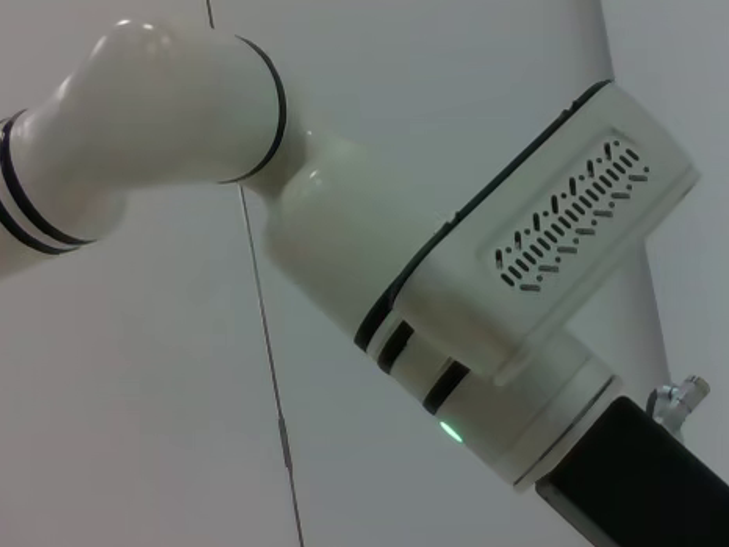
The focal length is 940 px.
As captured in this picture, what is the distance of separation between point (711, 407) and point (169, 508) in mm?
474

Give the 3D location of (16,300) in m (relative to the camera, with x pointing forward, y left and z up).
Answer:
(0.802, 0.285, -0.023)

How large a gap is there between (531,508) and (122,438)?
14.29 inches

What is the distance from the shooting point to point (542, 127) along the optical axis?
2.853 feet

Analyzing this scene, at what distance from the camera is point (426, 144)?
85.1cm

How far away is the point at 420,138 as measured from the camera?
85.1 cm

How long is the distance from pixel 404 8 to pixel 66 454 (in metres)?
0.480

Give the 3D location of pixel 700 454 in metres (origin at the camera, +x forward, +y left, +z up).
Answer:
(0.843, -0.305, -0.164)

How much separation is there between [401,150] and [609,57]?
0.221 m

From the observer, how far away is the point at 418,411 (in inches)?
33.18

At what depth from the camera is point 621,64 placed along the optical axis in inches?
33.93

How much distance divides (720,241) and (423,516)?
34.7cm

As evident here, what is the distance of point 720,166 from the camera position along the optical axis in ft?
2.486

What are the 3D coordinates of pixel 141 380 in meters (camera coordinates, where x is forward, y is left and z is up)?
(0.809, 0.187, -0.091)

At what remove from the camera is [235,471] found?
810 millimetres

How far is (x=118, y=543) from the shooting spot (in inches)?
30.87

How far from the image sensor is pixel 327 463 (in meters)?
0.824

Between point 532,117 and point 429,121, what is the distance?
9.7 cm
